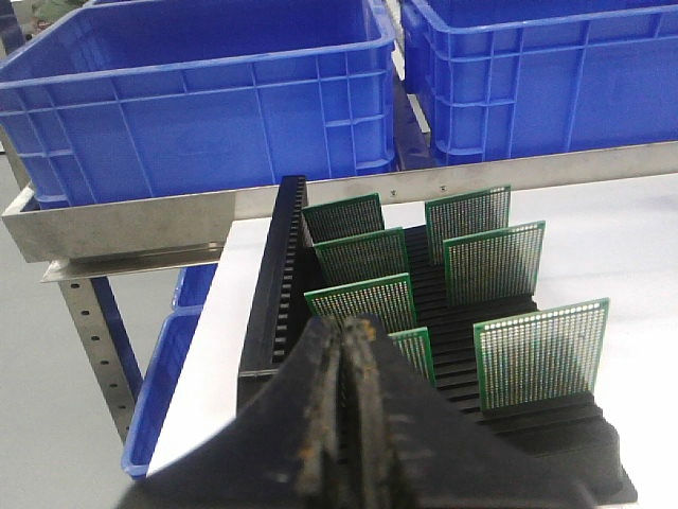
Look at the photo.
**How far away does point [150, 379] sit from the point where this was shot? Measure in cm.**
About 89.2 cm.

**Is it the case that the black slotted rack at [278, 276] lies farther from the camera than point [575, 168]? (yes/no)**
No.

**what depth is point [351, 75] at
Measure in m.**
About 0.520 m.

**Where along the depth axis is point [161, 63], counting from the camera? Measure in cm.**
About 80.2 cm.

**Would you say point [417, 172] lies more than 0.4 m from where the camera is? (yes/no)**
Yes.

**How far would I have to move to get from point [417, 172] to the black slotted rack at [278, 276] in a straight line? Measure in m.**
About 0.319 m.

